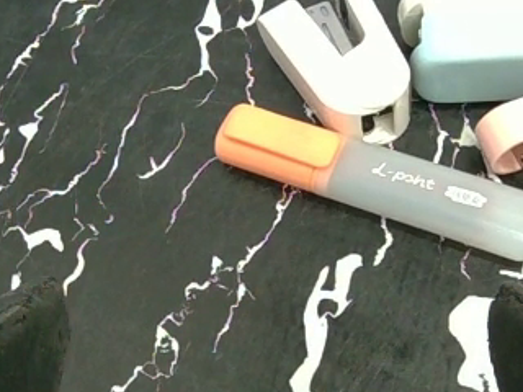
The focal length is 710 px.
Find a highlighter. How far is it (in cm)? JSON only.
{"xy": [429, 196], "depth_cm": 23.4}
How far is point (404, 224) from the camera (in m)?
0.24
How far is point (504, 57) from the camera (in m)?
0.24
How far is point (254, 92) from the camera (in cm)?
27.7
